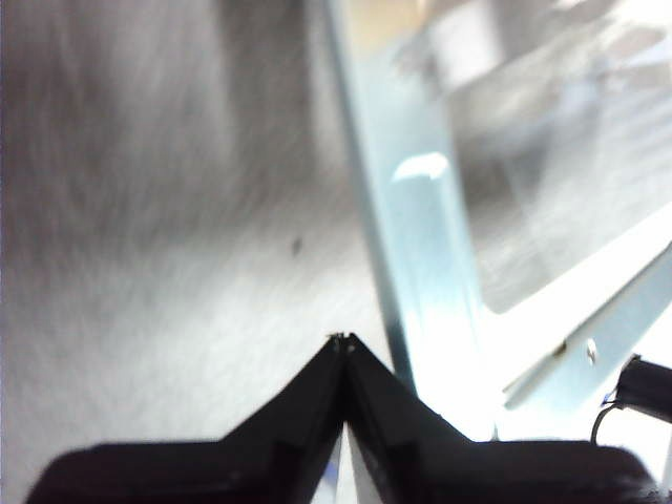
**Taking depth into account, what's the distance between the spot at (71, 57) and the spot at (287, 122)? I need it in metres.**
0.065 m

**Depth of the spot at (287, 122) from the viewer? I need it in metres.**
0.159 m

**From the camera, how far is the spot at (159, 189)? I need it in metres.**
0.134 m

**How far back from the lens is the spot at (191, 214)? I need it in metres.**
0.142 m

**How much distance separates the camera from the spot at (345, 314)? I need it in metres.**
0.196 m

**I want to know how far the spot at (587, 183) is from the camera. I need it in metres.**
0.315 m

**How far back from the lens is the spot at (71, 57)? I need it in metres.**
0.112 m

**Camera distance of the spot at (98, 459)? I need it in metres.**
0.055 m

